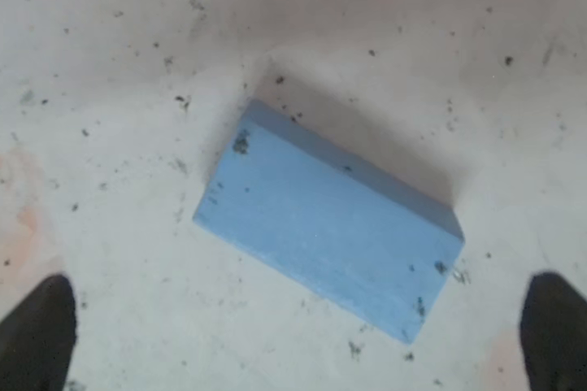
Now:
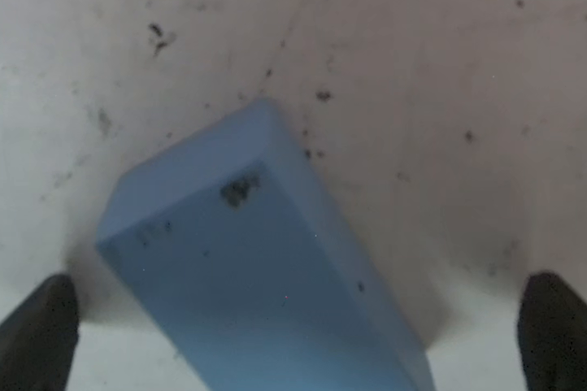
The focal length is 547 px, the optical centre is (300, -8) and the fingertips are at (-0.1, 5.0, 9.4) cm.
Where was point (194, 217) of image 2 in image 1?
[229, 171]
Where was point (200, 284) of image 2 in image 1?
[256, 212]
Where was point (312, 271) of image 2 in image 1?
[308, 168]
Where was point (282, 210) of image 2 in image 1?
[270, 142]
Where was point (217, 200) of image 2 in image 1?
[234, 155]
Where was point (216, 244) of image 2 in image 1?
[250, 181]
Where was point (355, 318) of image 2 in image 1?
[356, 188]
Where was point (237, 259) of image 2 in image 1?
[265, 184]
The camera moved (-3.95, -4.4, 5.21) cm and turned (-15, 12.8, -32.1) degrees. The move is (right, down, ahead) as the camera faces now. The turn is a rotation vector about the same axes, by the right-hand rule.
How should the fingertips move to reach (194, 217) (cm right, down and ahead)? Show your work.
Match in image 1: (229, 171)
Lens distortion: small
Corrected for the turn = (229, 171) rotated by (15, -12.8, 32.1) degrees = (60, -65)
Shift in y = -65 - 217 = -282 px
Pixels from centre = -65 - (-8) = -57 px
Depth = (focal length * move down - pixels from centre * move ahead) / shift = (547 * (-4.4) - (-57) * 5.21) / (-282) = (-2406.8 - (-296.97)) / (-282) = -2109.83 / (-282) = 7.5 cm
Right of the camera ≈ -1.4 cm
Down from the camera ≈ 2.9 cm
From the fingertips = (right, down, depth) - fingertips = (-1.4, 2.9, 7.5) - (-0.1, 5.0, 9.4) = (-1.3, -2.1, -1.9) cm
Between the fingers? no
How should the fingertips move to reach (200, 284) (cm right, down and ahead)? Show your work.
Match in image 1: (256, 212)
Lens distortion: small
Corrected for the turn = (256, 212) rotated by (15, -12.8, 32.1) degrees = (67, -16)
Shift in y = -16 - 284 = -300 px
Pixels from centre = -16 - (-8) = -8 px
Depth = (focal length * move down - pixels from centre * move ahead) / shift = (547 * (-4.4) - (-8) * 5.21) / (-300) = (-2406.8 - (-41.68)) / (-300) = -2365.12 / (-300) = 7.9 cm
Right of the camera ≈ -1.4 cm
Down from the camera ≈ 3.9 cm
From the fingertips = (right, down, depth) - fingertips = (-1.4, 3.9, 7.9) - (-0.1, 5.0, 9.4) = (-1.3, -1.1, -1.5) cm
Between the fingers? maybe
